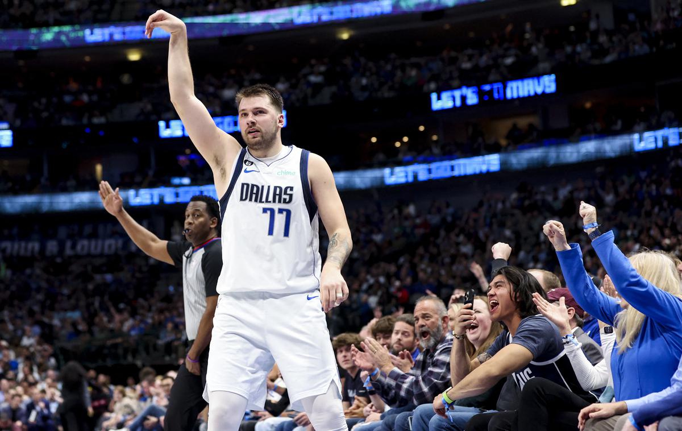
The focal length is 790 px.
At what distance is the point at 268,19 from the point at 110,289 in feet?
36.9

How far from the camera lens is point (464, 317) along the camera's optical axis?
15.5 feet

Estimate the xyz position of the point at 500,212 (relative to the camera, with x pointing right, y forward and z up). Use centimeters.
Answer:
(467, 2312, 9)

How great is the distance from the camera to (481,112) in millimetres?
27750

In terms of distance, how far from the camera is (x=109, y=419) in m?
11.7

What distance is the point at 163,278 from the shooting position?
27844mm

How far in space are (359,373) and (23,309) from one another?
21.2m

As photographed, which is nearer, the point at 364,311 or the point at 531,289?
the point at 531,289

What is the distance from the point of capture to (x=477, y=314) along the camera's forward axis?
18.7ft

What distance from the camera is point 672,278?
4.11m

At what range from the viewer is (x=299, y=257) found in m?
3.85

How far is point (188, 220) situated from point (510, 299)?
232cm

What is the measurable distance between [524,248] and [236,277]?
56.2 ft

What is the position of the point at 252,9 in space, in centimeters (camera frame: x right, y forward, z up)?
(-335, 2989, 778)

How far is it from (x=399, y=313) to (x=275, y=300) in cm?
412

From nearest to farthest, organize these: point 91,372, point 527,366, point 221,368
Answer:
point 221,368
point 527,366
point 91,372

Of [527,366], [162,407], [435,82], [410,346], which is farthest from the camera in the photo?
[435,82]

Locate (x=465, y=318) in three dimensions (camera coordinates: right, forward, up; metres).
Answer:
(0.75, 4.74, -0.62)

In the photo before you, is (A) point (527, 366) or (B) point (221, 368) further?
(A) point (527, 366)

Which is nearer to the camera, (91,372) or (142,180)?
(91,372)

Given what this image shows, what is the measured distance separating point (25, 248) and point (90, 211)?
9.24 ft

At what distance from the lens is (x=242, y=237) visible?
12.6 ft

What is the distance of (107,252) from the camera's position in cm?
2978
